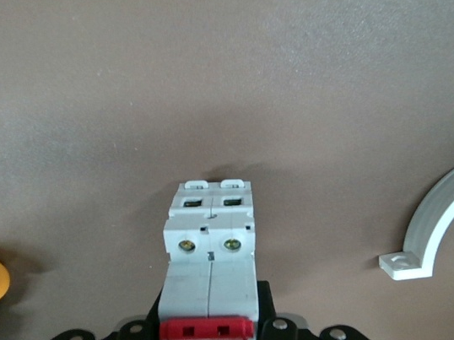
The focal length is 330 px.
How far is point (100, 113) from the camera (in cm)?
16.9
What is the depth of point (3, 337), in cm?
20.1
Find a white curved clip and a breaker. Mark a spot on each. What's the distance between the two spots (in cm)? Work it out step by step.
White curved clip: pixel (435, 213), depth ~ 17.3 cm
Breaker: pixel (208, 304), depth ~ 11.4 cm
Offset in the image plane ~ 11.9 cm
Depth offset = 17.3 - 11.4 = 5.9 cm
Straight-line distance = sqrt(offset in the image plane**2 + depth offset**2) = sqrt(11.9**2 + 5.9**2) = 13.3 cm
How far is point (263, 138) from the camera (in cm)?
17.5
